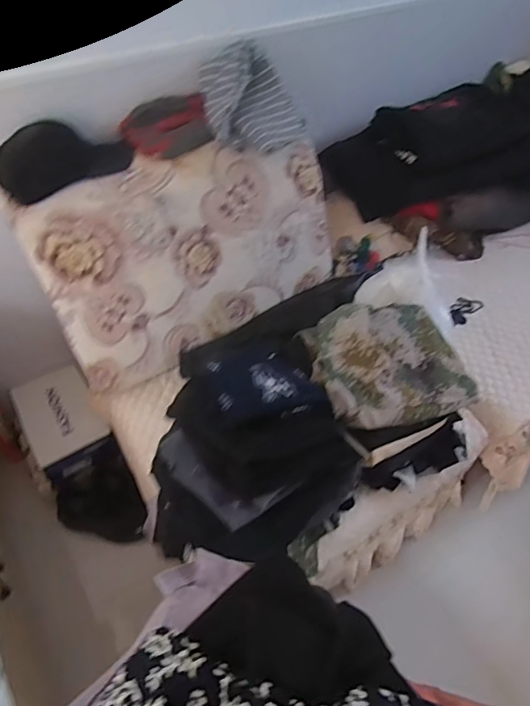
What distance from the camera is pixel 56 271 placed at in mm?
946

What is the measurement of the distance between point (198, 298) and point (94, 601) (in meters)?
1.163

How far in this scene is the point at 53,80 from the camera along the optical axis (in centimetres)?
114.7

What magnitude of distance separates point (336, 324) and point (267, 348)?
16.9cm

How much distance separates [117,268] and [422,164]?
94.2 cm

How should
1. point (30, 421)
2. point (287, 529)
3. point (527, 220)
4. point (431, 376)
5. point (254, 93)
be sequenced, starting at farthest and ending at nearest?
point (527, 220) → point (30, 421) → point (254, 93) → point (431, 376) → point (287, 529)

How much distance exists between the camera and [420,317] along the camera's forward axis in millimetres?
994

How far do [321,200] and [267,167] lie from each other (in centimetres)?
18.8

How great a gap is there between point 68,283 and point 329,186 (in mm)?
843

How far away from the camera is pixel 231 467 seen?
0.704m

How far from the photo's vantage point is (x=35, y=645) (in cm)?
111.3

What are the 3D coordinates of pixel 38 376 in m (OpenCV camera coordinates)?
(-0.654, 0.066, 1.367)

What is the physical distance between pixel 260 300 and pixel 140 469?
0.496m

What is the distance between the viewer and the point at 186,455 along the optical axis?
767mm

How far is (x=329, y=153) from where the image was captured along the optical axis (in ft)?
4.570

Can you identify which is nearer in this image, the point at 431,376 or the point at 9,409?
the point at 431,376

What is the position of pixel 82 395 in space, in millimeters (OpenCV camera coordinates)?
(-516, 120, 1334)

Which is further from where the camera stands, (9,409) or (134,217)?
(9,409)

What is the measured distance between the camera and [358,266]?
132.8cm

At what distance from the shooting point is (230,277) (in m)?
1.130

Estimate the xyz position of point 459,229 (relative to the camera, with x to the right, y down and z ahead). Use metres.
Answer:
(0.592, -0.378, 1.442)

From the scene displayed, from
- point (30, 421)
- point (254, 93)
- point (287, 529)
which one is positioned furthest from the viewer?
point (30, 421)

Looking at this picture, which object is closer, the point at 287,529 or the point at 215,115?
the point at 287,529
